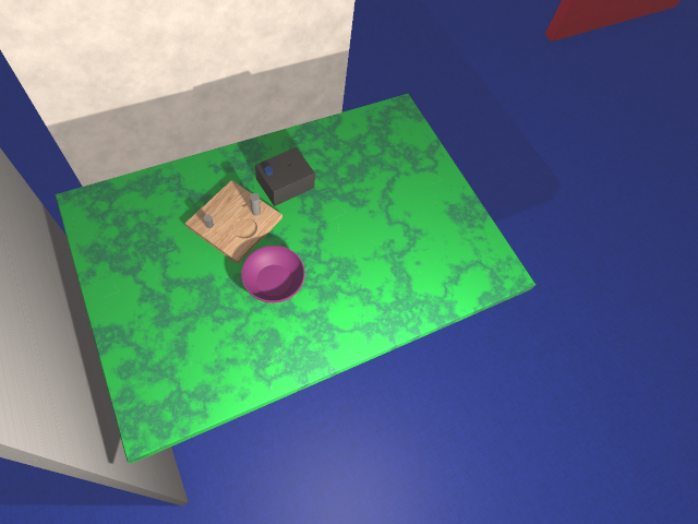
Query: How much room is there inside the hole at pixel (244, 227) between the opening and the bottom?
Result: 0.2 in
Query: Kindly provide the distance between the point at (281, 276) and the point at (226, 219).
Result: 7.1 in
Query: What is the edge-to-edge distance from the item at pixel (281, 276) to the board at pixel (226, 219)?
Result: 1.1 in
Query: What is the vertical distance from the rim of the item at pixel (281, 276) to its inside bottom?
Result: 1.3 in
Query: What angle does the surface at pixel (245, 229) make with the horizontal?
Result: 1 degree
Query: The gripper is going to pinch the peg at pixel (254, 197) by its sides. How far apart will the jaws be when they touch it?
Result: 0.8 in
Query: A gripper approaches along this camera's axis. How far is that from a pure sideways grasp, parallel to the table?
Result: 62 degrees
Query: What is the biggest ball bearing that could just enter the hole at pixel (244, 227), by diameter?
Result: 2.1 in
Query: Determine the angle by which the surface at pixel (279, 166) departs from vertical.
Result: 90 degrees
